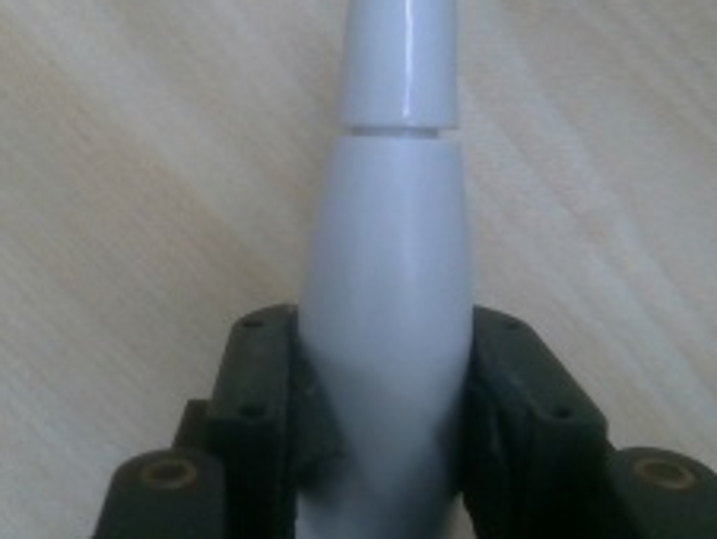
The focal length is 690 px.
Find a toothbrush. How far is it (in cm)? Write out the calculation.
Location: (388, 296)
Edge pixels: (299, 311), (470, 316)
Apparent size = sqrt((470 - 299)^2 + (316 - 311)^2) = 171 px
Actual size ≈ 2.2 cm
Depth = focal length * actual size / apparent size = 690 * 2.2 / 171 = 8.9 cm
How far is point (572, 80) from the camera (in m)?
0.12
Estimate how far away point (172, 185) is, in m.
0.12
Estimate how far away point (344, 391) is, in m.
0.09
